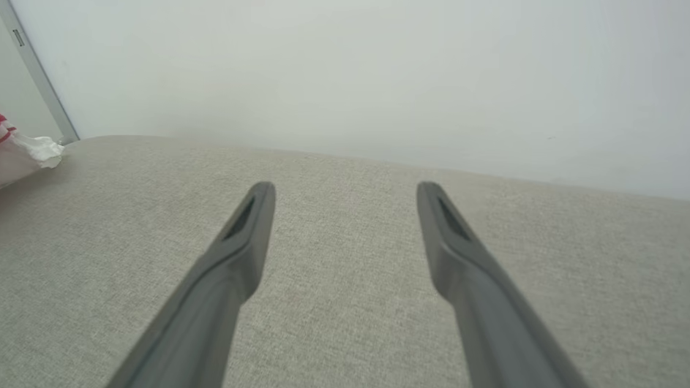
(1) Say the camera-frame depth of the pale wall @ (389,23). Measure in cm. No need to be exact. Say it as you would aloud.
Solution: Forty-seven centimetres.
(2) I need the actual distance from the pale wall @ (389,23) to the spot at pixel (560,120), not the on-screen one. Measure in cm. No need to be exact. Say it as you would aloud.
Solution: Twenty-six centimetres.
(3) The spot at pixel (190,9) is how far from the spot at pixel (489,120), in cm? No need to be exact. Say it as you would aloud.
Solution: Fifty-one centimetres.
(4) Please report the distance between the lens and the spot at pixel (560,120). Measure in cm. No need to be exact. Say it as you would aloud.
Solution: Forty-six centimetres.
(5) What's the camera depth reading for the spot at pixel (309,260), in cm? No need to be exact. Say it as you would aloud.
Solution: Twenty-eight centimetres.
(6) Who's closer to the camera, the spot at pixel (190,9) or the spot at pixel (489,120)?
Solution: The spot at pixel (489,120).
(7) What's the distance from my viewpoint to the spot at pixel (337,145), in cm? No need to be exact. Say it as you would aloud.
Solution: Sixty-one centimetres.
